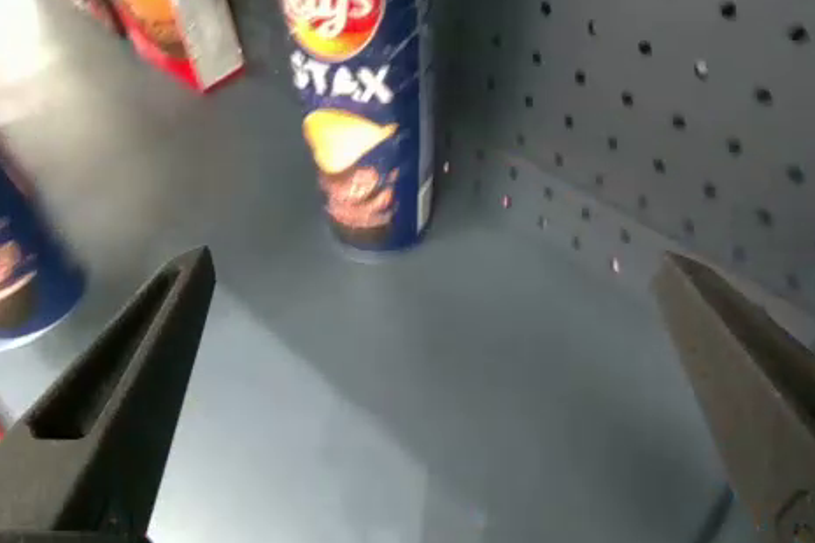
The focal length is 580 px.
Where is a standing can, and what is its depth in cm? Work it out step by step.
Pixel: (360, 111)
Endpoints: (304, 112), (428, 105)
Size in pixels = √((428 - 304)² + (112 - 105)²) = 124 px
Real size ≈ 6.2 cm
Depth = focal length × real size / size in pixels = 580 × 6.2 / 124 = 29.0 cm
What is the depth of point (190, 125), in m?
0.448
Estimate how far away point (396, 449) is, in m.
0.304
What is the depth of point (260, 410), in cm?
31.6
